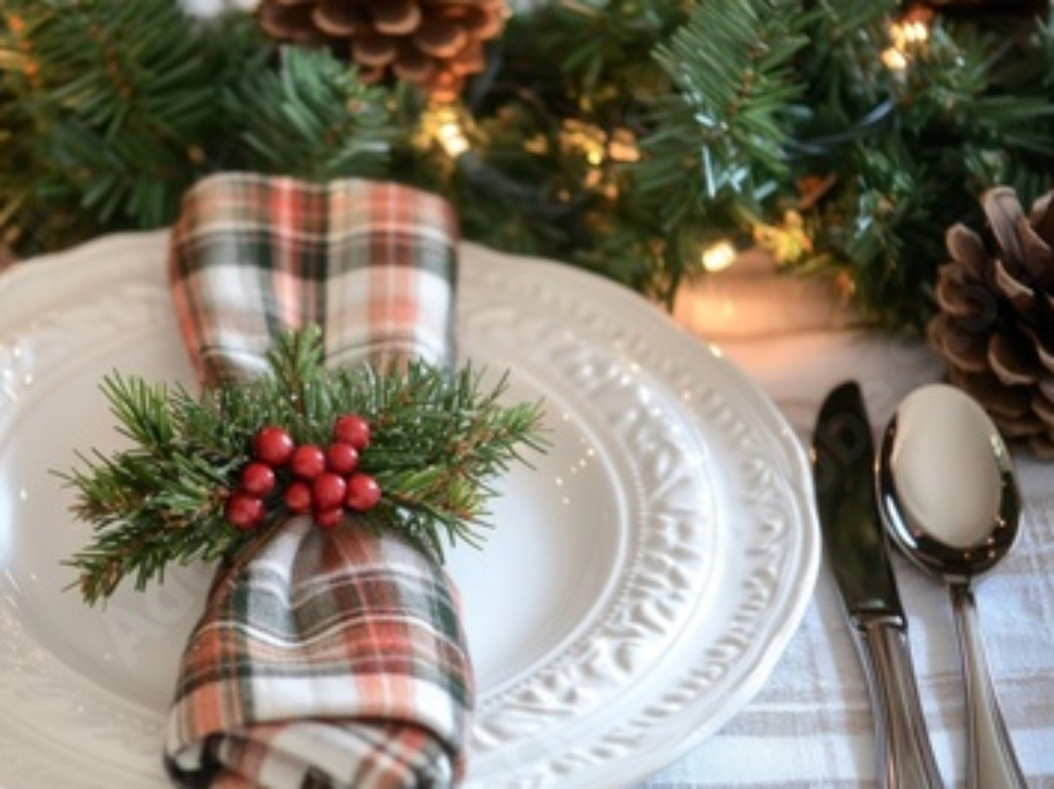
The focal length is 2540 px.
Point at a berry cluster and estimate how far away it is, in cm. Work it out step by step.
Position in the image: (305, 474)
Edge pixels: (230, 495), (370, 442)
Size in the image = sqrt((370 - 230)**2 + (495 - 442)**2) = 150 px
True size ~ 3.8 cm
Distance = focal length * true size / size in the image = 2540 * 3.8 / 150 = 64.3 cm
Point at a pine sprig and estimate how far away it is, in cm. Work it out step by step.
Position in the image: (302, 400)
Edge pixels: (75, 489), (540, 412)
Size in the image = sqrt((540 - 75)**2 + (489 - 412)**2) = 471 px
True size ~ 11.9 cm
Distance = focal length * true size / size in the image = 2540 * 11.9 / 471 = 64.2 cm
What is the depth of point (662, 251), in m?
0.757
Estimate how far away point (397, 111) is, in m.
0.767
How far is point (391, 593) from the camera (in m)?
0.621
